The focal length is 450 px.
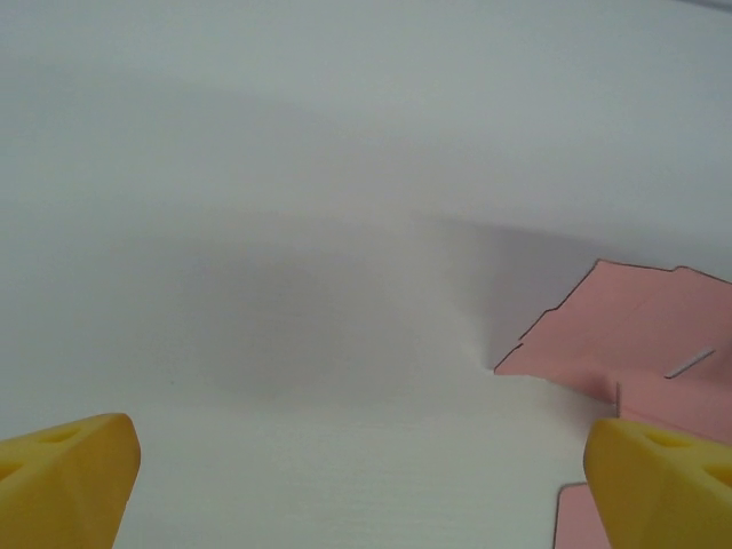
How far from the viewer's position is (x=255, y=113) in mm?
289

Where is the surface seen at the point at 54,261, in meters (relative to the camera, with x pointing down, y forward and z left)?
(-0.007, 0.232, 0.160)

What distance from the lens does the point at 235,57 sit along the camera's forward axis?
30.3cm

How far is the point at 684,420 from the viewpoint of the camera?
0.860ft

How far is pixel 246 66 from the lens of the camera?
0.991 feet

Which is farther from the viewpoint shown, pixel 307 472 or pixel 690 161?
pixel 690 161

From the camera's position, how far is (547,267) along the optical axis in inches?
11.29

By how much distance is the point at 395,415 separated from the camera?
0.234m

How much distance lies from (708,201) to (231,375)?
0.364m

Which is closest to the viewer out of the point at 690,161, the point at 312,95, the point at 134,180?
the point at 134,180

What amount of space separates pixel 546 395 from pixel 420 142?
0.179 m

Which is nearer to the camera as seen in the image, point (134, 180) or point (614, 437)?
point (614, 437)

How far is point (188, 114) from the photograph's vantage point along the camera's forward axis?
0.916 feet

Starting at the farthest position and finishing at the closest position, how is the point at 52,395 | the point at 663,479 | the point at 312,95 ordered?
the point at 312,95 → the point at 52,395 → the point at 663,479

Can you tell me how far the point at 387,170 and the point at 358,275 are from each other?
3.02 inches

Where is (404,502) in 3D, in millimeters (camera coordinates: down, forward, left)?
(112, 219, -21)

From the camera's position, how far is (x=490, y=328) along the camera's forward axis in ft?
0.862

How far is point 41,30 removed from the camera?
0.283 m

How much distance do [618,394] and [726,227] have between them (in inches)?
6.96

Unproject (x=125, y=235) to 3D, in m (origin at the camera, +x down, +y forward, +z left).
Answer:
(-0.022, 0.243, 0.129)

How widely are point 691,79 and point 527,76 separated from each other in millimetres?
164

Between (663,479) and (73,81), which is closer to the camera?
(663,479)

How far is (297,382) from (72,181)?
16.9 cm
